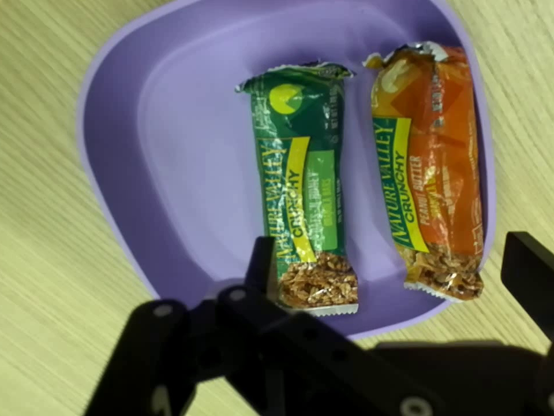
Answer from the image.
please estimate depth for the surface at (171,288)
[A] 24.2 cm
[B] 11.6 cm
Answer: A
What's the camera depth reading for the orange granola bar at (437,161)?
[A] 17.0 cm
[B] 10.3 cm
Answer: A
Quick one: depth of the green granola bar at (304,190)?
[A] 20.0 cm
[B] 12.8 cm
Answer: A
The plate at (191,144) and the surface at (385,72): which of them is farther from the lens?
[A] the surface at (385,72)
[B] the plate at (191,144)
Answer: B
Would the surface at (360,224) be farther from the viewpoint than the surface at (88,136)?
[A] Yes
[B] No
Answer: A
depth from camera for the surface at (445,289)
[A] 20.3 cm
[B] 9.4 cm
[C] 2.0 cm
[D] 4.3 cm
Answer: A
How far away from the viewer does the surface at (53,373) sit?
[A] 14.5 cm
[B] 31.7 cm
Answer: B
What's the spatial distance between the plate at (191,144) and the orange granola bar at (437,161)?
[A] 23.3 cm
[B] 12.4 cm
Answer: B
